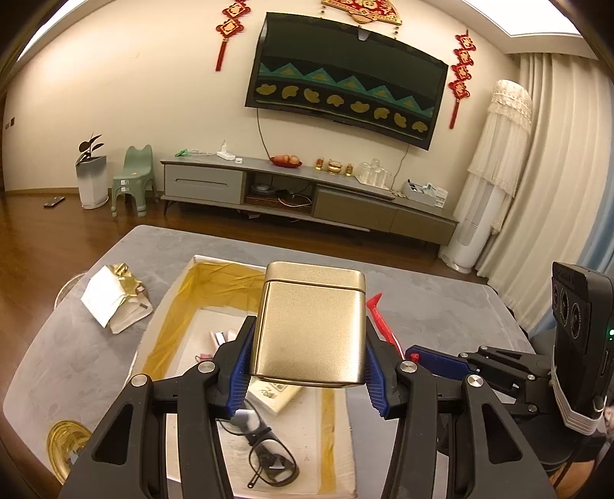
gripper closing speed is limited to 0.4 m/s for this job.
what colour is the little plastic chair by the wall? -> light green
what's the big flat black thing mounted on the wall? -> a tv
How far apart, point to point, are the spot at (x=274, y=395) and the surface at (x=307, y=307)? Answer in a sentence. -> The spot at (x=274, y=395) and the surface at (x=307, y=307) sit about 24.8 centimetres from each other.
Relative to the camera, is the spot at (x=274, y=395) farther off than the square gold tin at (x=309, y=324)? Answer yes or no. -> yes
The surface at (x=280, y=253) farther than the white box at (x=153, y=329) by? Answer in a sentence. -> Taking the white box at (x=153, y=329) as the reference, the surface at (x=280, y=253) is farther away by 39.3 centimetres.
Camera-to-surface at (x=439, y=342) range? Answer in a sentence. -> In this image, the depth of the surface at (x=439, y=342) is roughly 44.7 centimetres.
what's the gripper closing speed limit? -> the gripper closing speed limit is 0.4 m/s.
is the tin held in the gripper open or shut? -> the tin is shut.
